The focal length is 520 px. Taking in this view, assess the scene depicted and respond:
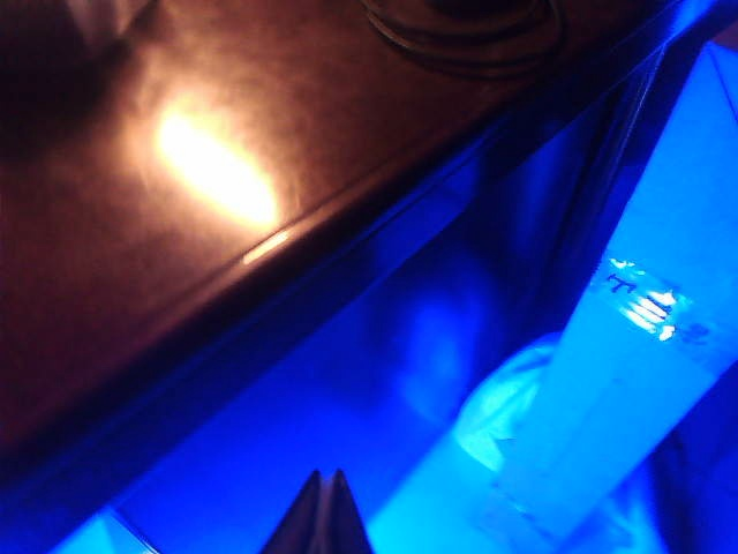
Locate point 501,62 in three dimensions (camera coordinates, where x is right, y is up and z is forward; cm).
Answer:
(8.0, 13.5, 33.5)

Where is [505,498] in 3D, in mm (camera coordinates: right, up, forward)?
(183, -313, 740)

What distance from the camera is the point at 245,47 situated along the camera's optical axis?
35.0 centimetres

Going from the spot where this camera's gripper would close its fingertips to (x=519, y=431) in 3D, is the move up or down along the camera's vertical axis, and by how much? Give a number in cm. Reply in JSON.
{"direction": "down", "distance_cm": 14.7}

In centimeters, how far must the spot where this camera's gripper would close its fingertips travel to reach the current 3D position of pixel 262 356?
14.2

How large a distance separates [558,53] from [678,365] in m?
0.251

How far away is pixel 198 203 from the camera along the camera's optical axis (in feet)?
0.798

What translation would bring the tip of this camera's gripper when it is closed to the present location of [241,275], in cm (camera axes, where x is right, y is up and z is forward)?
(-4.6, 3.7, 11.7)

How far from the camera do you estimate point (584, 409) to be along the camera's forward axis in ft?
1.694

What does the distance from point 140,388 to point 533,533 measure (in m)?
0.702

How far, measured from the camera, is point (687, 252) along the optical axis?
1.165 feet

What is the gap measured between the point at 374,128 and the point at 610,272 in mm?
236

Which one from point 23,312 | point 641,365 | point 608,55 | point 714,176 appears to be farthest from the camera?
point 641,365

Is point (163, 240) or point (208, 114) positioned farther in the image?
point (208, 114)

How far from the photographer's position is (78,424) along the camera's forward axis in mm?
176

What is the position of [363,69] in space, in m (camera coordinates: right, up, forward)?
(-0.007, 0.129, 0.330)

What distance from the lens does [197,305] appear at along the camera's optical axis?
0.665ft

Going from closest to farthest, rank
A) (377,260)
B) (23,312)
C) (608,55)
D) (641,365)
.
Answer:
(23,312) < (377,260) < (608,55) < (641,365)

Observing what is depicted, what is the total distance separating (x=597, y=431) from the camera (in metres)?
0.518

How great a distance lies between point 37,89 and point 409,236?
24.0 centimetres

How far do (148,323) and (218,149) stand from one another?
0.367 ft

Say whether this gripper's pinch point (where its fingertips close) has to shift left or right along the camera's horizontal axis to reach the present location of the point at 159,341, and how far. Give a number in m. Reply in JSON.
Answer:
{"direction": "left", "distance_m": 0.070}

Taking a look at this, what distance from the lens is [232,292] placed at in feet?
0.685

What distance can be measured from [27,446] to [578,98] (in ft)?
1.203

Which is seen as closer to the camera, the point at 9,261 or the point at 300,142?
the point at 9,261

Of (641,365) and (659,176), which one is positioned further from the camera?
(641,365)

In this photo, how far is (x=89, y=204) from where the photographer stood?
24.3cm
